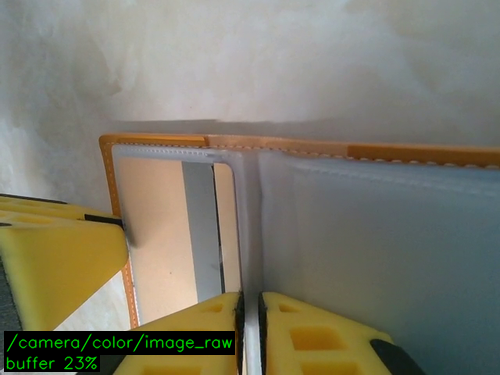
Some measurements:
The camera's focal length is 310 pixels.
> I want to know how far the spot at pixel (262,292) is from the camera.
0.089 m
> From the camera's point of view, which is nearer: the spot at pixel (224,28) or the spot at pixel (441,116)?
the spot at pixel (441,116)
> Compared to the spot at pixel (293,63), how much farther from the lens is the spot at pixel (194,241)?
0.024 m
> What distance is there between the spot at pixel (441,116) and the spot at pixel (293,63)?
0.035 m
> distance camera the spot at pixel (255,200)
0.082 m
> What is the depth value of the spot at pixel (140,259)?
0.124 m
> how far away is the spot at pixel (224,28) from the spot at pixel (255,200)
0.047 m
